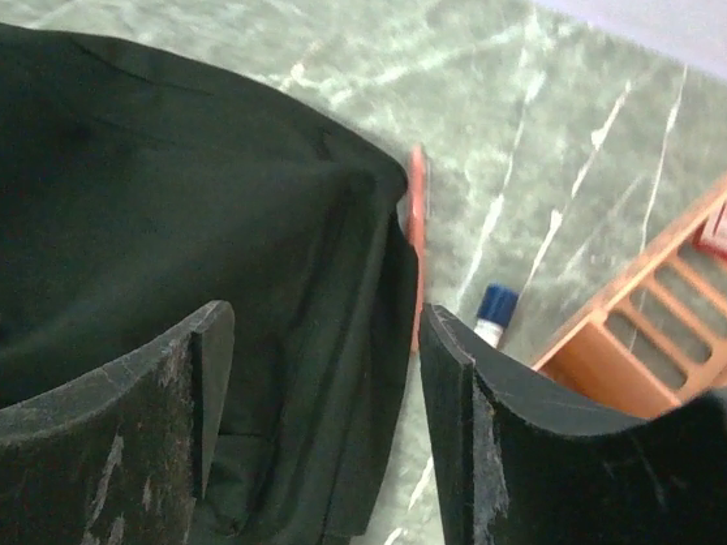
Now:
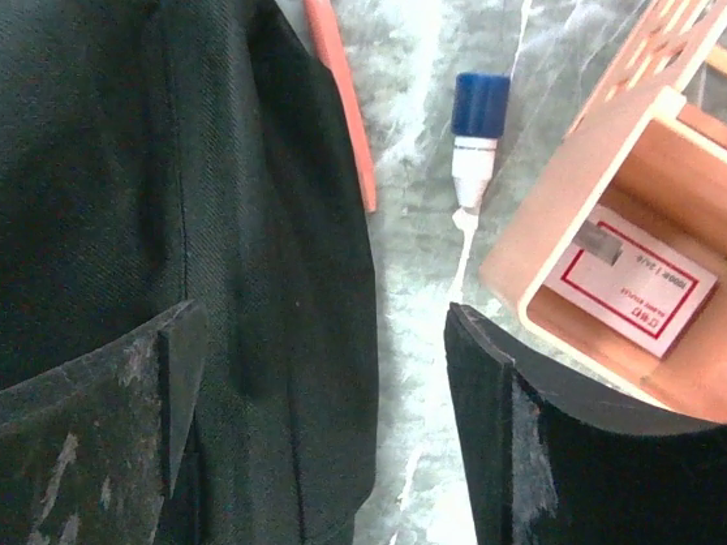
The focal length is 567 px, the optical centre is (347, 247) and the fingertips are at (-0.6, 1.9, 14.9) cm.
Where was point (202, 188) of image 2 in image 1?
[332, 309]
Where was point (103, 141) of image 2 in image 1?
[292, 260]
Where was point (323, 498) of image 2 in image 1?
[341, 517]
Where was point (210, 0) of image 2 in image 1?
[376, 199]
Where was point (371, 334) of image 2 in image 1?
[391, 432]
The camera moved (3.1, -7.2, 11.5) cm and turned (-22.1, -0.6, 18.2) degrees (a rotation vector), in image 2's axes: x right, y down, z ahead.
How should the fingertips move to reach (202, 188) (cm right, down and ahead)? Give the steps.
Same point in image 1: (332, 309)
Lens distortion: small
Without the rotation = (332, 309) rotated by (22.1, 0.6, -18.2) degrees = (323, 91)
Shift in x = 323 - 202 = 121 px
Pixels from centre = 323 - 347 = -24 px
Depth = (focal length · move right - pixels from centre · move ahead) / shift = (567 · 3.1 - (-24) · 11.5) / 121 = (1757.7 - (-276)) / 121 = 2033.7 / 121 = 16.8 cm
Right of the camera = (x - centre x) · depth / focal length = (202 - 347) · 16.8 / 567 = -4.3 cm
Down from the camera = (y - centre y) · depth / focal length = (188 - 247) · 16.8 / 567 = -1.7 cm
From the fingertips = (right, down, depth) - fingertips = (-4.3, -1.7, 16.8) - (-0.6, 1.9, 14.9) = (-3.7, -3.6, 1.9) cm
Between the fingers? no
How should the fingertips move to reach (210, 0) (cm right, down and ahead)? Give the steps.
Same point in image 1: (376, 199)
Lens distortion: small
Without the rotation = (376, 199) rotated by (22.1, 0.6, -18.2) degrees = (330, -46)
Shift in x = 330 - 210 = 120 px
Pixels from centre = 330 - 347 = -17 px
Depth = (focal length · move right - pixels from centre · move ahead) / shift = (567 · 3.1 - (-17) · 11.5) / 120 = (1757.7 - (-195.5)) / 120 = 1953.2 / 120 = 16.3 cm
Right of the camera = (x - centre x) · depth / focal length = (210 - 347) · 16.3 / 567 = -3.9 cm
Down from the camera = (y - centre y) · depth / focal length = (0 - 247) · 16.3 / 567 = -7.1 cm
From the fingertips = (right, down, depth) - fingertips = (-3.9, -7.1, 16.3) - (-0.6, 1.9, 14.9) = (-3.3, -9.0, 1.4) cm
Between the fingers? no
